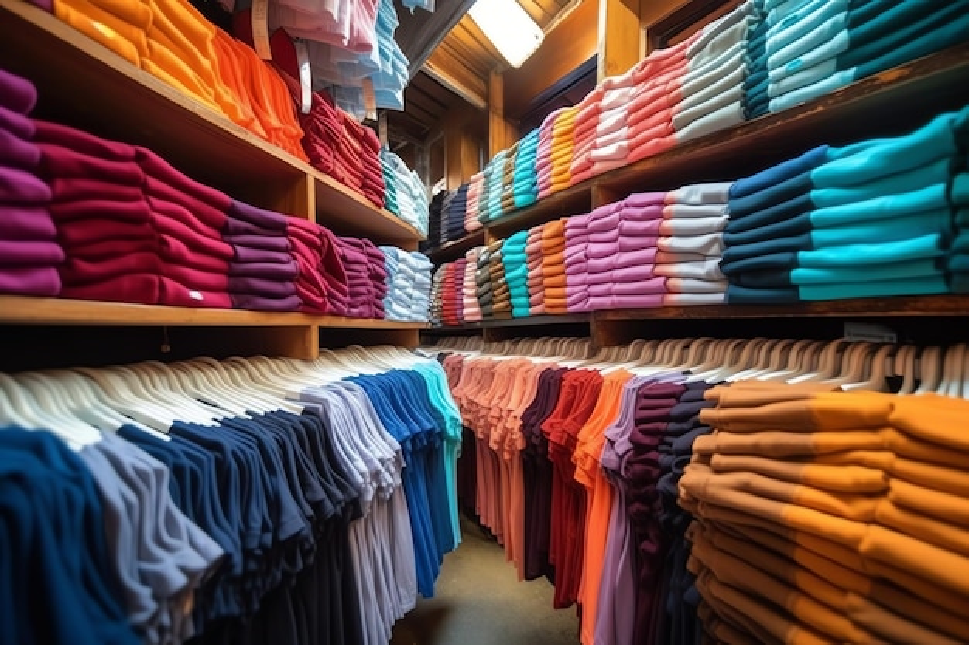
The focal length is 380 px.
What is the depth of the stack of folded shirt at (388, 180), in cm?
180.8
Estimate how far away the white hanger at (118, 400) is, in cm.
65.2
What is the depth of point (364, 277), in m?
1.495
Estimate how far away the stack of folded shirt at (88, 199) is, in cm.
61.9
